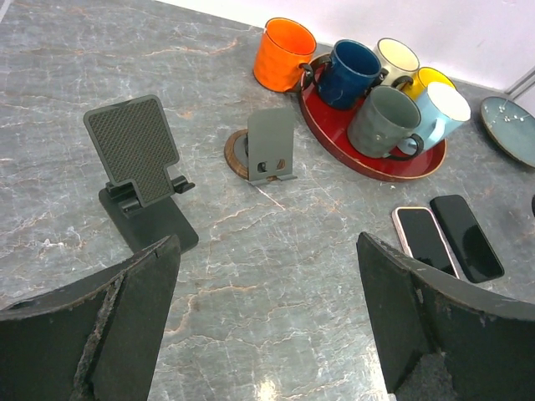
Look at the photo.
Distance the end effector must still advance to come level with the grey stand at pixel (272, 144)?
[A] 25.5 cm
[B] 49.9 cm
[A]
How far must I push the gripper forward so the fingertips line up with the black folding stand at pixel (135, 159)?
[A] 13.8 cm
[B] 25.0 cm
[A]
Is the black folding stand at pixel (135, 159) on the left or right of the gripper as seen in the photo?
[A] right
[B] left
[B]
